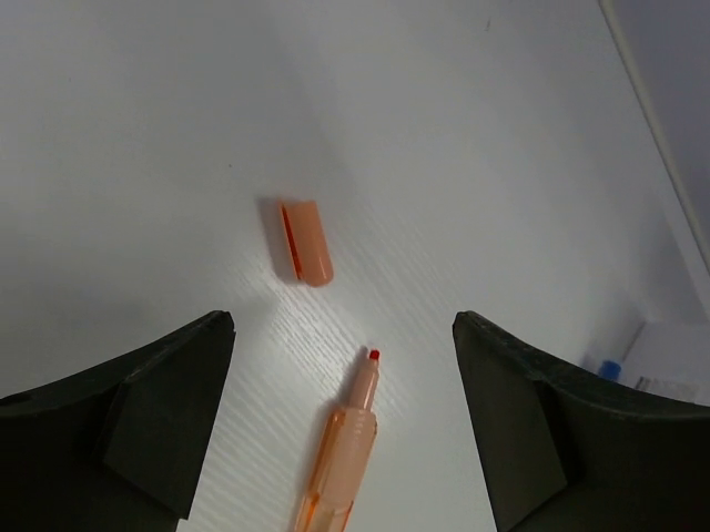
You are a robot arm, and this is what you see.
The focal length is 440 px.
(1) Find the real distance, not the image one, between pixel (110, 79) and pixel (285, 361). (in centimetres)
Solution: Roughly 14.2 centimetres
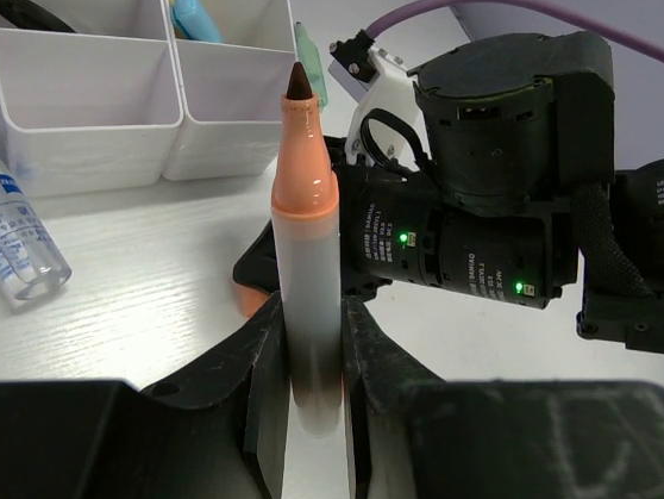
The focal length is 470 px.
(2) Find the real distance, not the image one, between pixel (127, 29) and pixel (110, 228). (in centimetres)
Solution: Roughly 13.6 centimetres
